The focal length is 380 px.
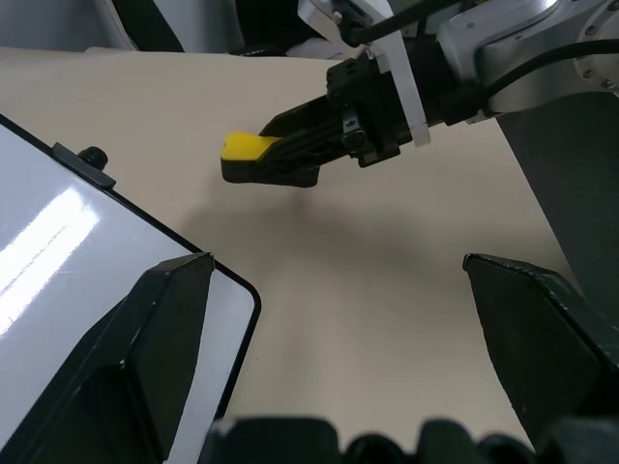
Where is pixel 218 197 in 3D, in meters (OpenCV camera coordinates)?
(-0.077, -0.031, 0.320)

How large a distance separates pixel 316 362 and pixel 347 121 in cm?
13.7

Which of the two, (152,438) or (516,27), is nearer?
(152,438)

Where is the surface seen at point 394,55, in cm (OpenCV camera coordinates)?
(4.2, -9.0, 18.9)

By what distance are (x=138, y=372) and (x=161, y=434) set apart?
0.048 feet

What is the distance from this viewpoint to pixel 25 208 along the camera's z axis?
17.7 centimetres

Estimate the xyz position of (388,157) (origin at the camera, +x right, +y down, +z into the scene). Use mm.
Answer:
(48, -47, 232)

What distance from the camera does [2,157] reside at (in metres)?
0.181

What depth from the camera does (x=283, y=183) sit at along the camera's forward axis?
0.258 meters

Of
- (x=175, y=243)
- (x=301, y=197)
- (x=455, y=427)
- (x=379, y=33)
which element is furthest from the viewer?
(x=301, y=197)

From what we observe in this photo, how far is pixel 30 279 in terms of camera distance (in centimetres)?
16.5

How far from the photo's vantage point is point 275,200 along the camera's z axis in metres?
0.317

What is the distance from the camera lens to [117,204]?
20.8 centimetres

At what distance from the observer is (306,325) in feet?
0.771

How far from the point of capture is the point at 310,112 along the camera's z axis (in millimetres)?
255

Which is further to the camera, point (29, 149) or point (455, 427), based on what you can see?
point (29, 149)

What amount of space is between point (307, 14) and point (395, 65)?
55 millimetres

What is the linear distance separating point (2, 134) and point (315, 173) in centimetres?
17.1

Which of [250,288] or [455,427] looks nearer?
[455,427]

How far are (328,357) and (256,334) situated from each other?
0.148 feet

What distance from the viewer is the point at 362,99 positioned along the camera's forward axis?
0.693ft

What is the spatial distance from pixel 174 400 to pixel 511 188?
34.1cm

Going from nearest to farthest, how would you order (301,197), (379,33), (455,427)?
(455,427), (379,33), (301,197)
